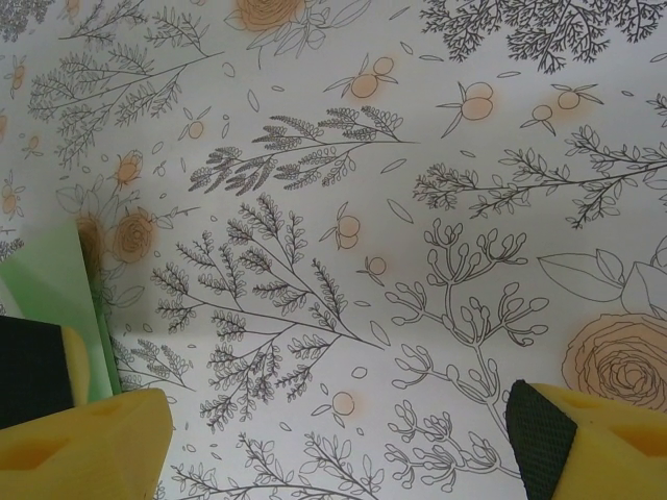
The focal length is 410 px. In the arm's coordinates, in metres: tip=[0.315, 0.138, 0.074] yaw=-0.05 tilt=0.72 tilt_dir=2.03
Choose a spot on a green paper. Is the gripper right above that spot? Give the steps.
Green paper: pixel (45, 276)
Spot straight below the gripper: (407, 373)
Gap right in the picture ≈ -0.199 m
Gap up in the picture ≈ 0.047 m
Picture right, in the arm's axes = (cos(yaw), sin(yaw)) = (cos(-0.05), sin(-0.05)) = (0.999, -0.050)
Picture up, in the arm's axes = (-sin(yaw), cos(yaw)) = (0.050, 0.999)
Move = gap right × picture right + gap up × picture up = -0.199 × (0.999, -0.050) + 0.047 × (0.050, 0.999) = (-0.196, 0.057) m
Goal = tip + move = (0.315, 0.138) + (-0.196, 0.057) = (0.119, 0.195) m
Distance to move = √((-0.196)² + 0.057²) = 0.204 m
Lined up (within 0.02 m)? 0.204 ≥ 0.02, so no
